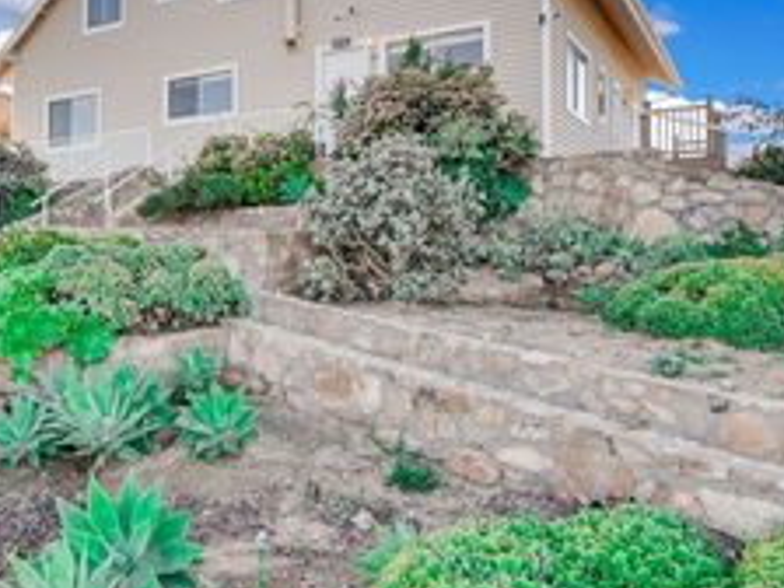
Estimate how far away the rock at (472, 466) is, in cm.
468.4
